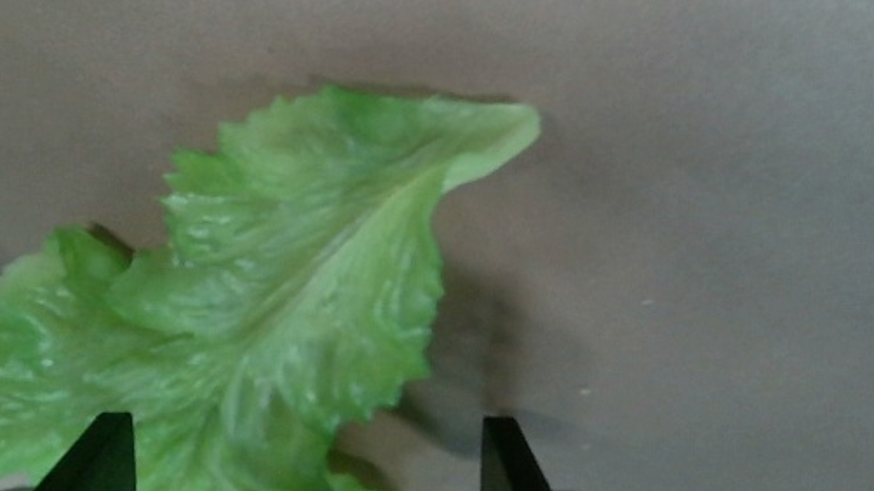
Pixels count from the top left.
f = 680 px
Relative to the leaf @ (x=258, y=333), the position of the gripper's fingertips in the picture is lower.
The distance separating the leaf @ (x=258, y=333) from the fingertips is 4.0 centimetres.
